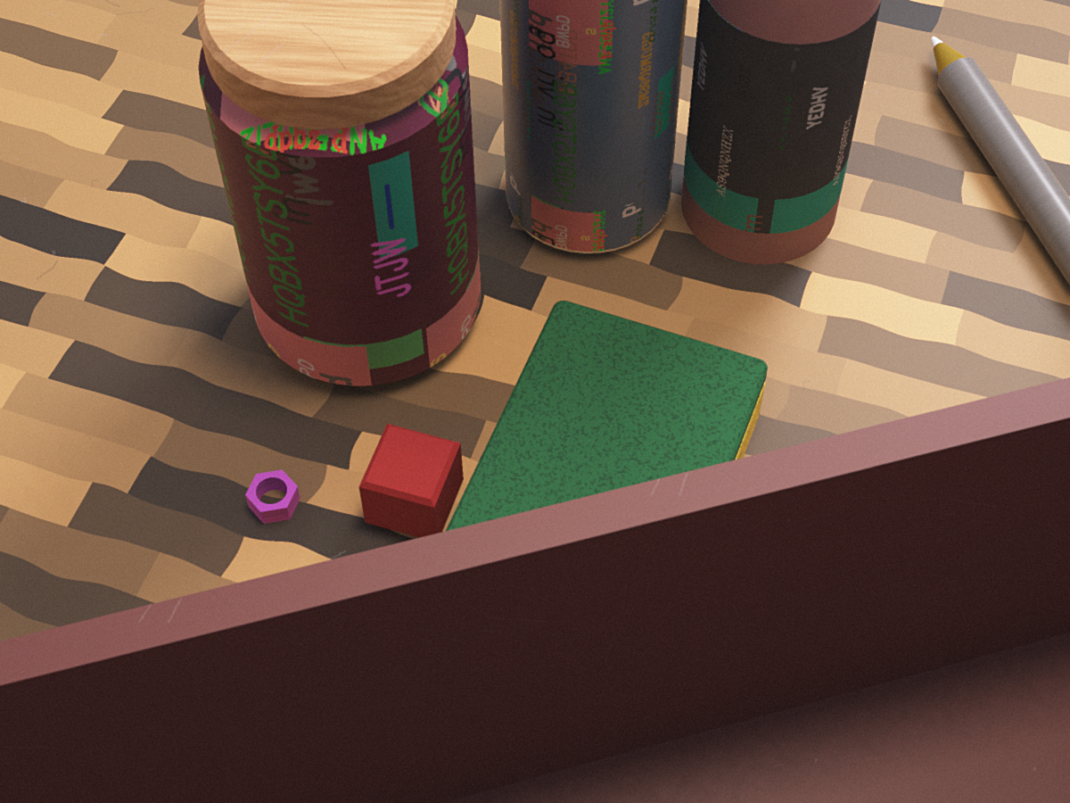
**For this image, determine the depth of the surface at (730,457). Use centimetres.**
~47 centimeters

**How far does the cube at pixel (411,482) lie from the point of view of this shot (centimetres)?**
~47 centimeters

**camera to the nut at pixel (267,485) distance pls
Use centimetres.**
~49 centimeters

**The surface at (579,619) is it farther from camera than the surface at (626,401)?**
Nope

